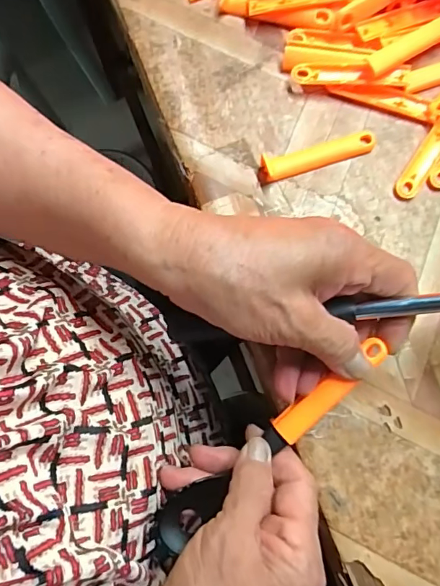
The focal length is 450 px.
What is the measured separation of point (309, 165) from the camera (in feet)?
0.985

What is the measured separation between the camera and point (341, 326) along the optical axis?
226 millimetres

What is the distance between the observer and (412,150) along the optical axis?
0.996 ft

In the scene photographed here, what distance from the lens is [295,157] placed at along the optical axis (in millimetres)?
300

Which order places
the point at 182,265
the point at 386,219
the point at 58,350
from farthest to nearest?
the point at 386,219
the point at 58,350
the point at 182,265

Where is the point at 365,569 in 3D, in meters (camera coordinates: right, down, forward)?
(0.082, 0.155, 0.249)

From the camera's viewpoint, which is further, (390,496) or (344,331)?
(390,496)

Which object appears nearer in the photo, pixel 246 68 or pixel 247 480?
pixel 247 480

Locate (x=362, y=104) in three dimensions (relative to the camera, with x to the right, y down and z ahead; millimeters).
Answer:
(95, -125, 309)

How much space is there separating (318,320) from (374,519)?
12.9cm

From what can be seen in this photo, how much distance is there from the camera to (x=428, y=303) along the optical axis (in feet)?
0.758

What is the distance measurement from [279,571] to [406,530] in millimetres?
89

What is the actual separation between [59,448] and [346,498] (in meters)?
0.161

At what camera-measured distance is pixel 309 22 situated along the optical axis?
1.032 ft

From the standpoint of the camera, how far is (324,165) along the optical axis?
0.302 m

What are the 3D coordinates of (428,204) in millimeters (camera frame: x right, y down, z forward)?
(134, -56, 295)

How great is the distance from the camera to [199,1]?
0.328m

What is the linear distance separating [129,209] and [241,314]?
0.071 m

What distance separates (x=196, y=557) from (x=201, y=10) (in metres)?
0.345

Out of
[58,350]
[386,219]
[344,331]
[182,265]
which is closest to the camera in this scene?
[182,265]

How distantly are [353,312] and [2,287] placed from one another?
196 millimetres

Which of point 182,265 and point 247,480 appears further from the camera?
point 247,480

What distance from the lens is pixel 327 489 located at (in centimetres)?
25.7
